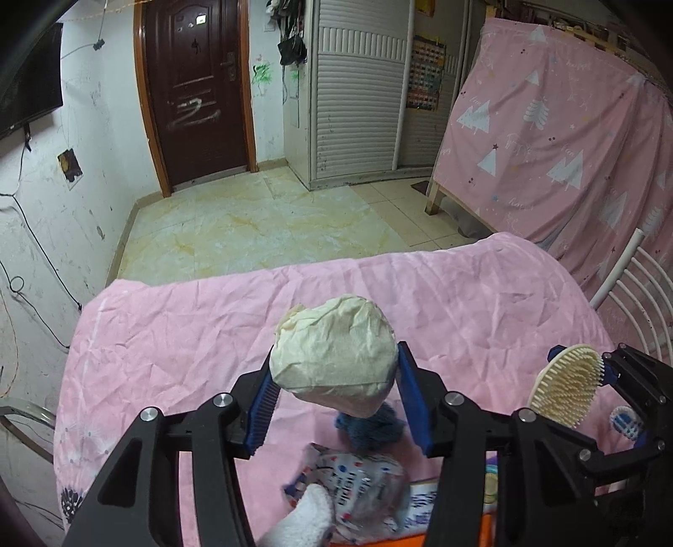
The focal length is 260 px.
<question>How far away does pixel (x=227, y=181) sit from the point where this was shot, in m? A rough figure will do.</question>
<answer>Approximately 1.96 meters</answer>
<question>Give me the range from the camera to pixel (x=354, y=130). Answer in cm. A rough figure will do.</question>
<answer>Approximately 160 centimeters</answer>
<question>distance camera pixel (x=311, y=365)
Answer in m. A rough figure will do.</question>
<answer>Approximately 0.09 meters</answer>
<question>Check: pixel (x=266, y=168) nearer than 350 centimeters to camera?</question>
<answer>Yes</answer>
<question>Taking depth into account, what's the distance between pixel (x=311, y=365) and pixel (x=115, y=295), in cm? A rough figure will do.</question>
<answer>Approximately 25 centimeters</answer>
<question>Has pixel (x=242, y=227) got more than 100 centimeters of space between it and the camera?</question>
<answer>Yes</answer>
